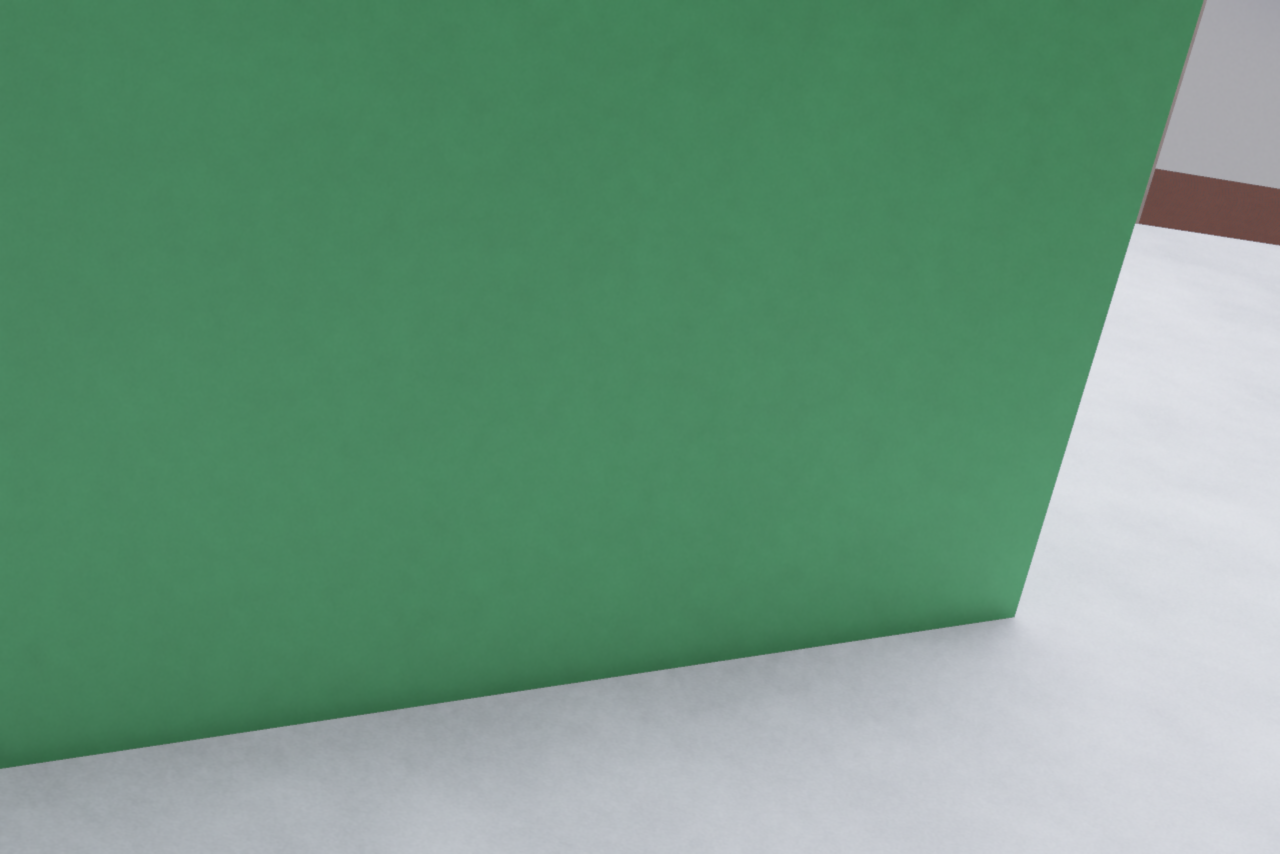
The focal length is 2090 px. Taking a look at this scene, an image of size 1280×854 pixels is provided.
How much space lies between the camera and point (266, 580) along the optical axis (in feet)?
1.31

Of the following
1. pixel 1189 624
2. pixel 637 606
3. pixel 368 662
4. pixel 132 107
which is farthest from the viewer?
pixel 1189 624

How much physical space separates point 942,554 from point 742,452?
82 millimetres

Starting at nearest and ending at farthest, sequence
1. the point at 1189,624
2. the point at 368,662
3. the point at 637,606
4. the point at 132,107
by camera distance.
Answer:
the point at 132,107, the point at 368,662, the point at 637,606, the point at 1189,624

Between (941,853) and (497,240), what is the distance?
154 millimetres

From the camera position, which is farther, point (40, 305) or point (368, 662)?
point (368, 662)

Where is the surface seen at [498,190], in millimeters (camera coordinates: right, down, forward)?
(-27, -45, 394)

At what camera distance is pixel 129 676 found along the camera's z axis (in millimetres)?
389

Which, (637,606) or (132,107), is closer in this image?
(132,107)

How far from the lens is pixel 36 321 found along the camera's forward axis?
349 mm

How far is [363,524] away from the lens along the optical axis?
0.41 metres

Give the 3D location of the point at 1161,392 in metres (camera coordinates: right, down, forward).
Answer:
(0.195, -0.013, 0.781)

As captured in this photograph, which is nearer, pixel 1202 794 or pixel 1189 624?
pixel 1202 794

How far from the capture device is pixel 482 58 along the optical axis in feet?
1.25

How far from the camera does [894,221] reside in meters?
0.46

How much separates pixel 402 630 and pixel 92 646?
2.65 inches

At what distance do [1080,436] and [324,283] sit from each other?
0.39 metres

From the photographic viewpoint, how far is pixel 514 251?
40.2 centimetres

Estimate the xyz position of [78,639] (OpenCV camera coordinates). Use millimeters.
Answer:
(-102, 39, 379)

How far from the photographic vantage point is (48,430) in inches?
14.11

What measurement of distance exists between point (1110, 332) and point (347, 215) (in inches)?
20.91

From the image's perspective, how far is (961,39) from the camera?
45.1 cm

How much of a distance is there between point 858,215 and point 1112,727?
0.466ft
